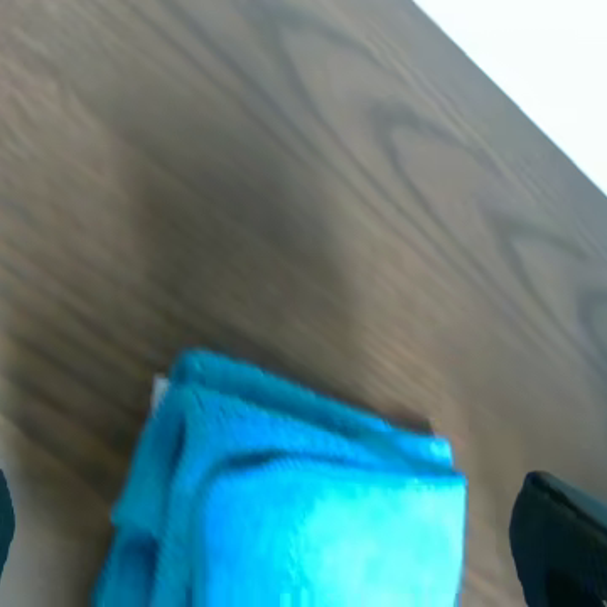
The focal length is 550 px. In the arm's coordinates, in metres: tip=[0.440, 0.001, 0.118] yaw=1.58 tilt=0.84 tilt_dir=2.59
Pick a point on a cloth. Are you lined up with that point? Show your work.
Cloth: at (295, 496)
Where the gripper would land, going straight down: (79, 462)
Error right in the picture ~ 0.065 m
Error up in the picture ~ -0.011 m
Picture right, in the arm's axes = (cos(yaw), sin(yaw)) = (cos(1.58), sin(1.58)) = (-0.009, 1.000)
Picture up, in the arm's axes = (-sin(yaw), cos(yaw)) = (-1.000, -0.009)
Move = error right * picture right + error up * picture up = 0.065 * (-0.009, 1.000) + (-0.011) * (-1.000, -0.009) = (0.010, 0.065) m
Target = tip + move = (0.440, 0.001) + (0.010, 0.065) = (0.450, 0.066) m
Distance to move = sqrt(0.010**2 + 0.065**2) = 0.066 m
Lined up (within 0.02 m)? 0.066 >= 0.02, so no
